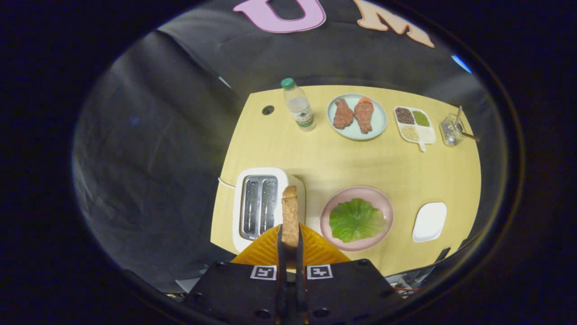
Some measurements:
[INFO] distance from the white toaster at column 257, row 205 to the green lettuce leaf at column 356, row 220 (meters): 0.258
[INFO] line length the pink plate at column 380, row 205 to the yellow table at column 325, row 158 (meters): 0.232
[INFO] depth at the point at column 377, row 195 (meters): 0.345
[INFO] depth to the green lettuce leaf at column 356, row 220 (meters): 0.344
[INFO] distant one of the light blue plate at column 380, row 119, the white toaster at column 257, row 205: light blue plate
